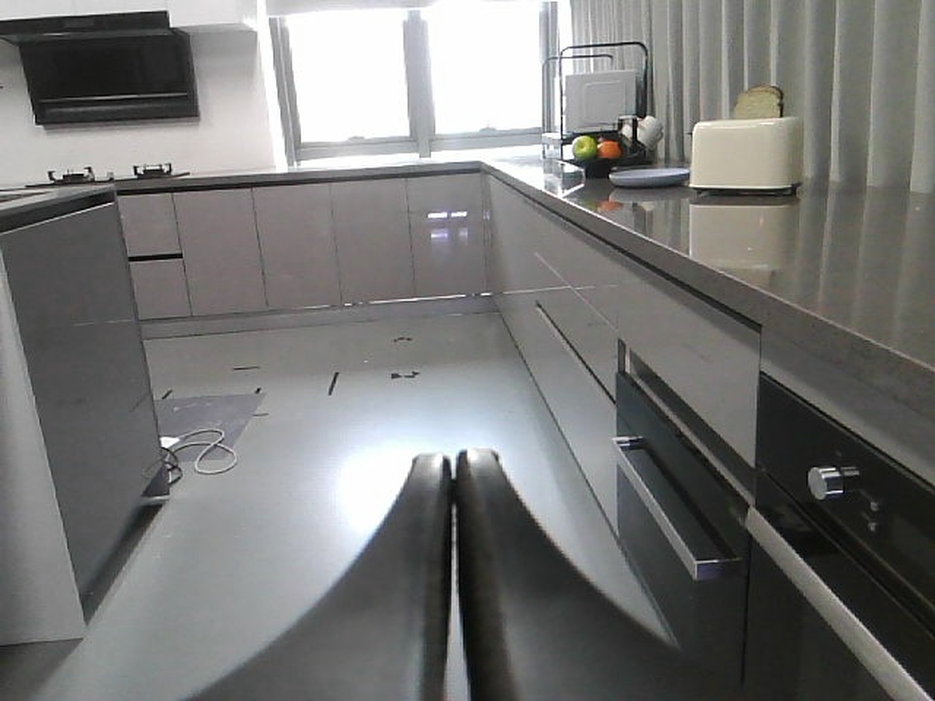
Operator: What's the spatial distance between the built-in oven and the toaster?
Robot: 1.073 metres
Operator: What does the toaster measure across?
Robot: 0.146 metres
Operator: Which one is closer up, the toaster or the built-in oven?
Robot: the built-in oven
